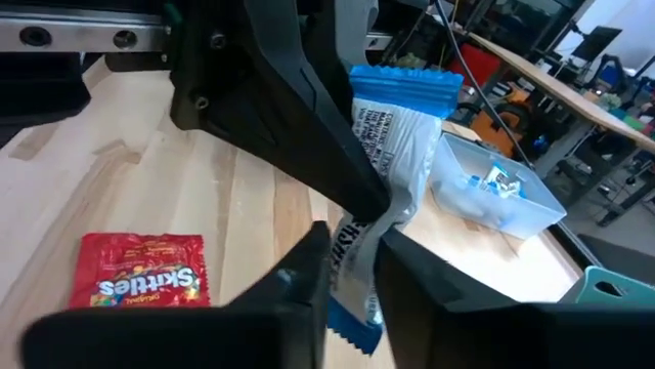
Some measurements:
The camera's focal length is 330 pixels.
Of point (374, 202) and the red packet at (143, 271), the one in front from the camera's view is point (374, 202).
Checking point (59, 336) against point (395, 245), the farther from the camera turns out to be point (395, 245).
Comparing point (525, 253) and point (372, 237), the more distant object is point (525, 253).
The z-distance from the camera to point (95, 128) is 0.328 m.
